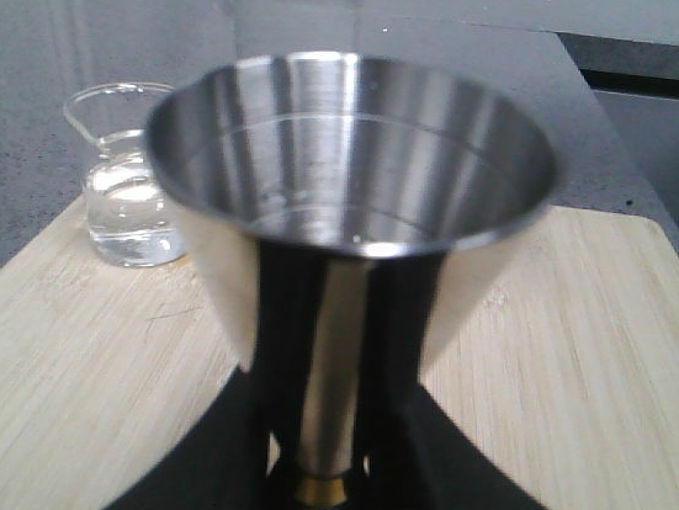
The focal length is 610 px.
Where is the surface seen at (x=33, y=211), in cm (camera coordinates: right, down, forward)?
(-15.3, -2.2, 30.2)

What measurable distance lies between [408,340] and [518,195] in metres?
0.023

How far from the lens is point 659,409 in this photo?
0.665 ft

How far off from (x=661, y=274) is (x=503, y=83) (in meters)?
0.308

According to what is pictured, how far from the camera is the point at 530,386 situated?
206 millimetres

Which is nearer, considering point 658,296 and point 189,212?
point 189,212

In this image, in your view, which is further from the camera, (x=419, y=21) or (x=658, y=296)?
(x=419, y=21)

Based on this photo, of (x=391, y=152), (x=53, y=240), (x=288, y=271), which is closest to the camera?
(x=288, y=271)

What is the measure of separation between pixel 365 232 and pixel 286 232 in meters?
0.012

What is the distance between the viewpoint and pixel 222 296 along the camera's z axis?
0.064 m

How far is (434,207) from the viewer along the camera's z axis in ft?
0.285

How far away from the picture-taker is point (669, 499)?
0.575 ft

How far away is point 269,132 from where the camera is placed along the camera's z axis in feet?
0.270

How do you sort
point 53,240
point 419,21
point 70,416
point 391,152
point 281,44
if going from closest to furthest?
point 391,152 → point 70,416 → point 53,240 → point 281,44 → point 419,21

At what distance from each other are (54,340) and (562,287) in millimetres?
194

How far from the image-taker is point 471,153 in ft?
0.260

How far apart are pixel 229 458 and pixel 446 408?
0.128 metres

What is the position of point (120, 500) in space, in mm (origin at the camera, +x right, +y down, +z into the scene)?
(-25, 27, 70)

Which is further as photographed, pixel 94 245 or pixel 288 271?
pixel 94 245

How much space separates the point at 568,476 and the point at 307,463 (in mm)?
116

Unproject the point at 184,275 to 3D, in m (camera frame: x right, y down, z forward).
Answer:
(-0.062, 0.008, 0.241)

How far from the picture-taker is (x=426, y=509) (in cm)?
7.2

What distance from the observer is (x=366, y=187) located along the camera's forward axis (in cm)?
8.9
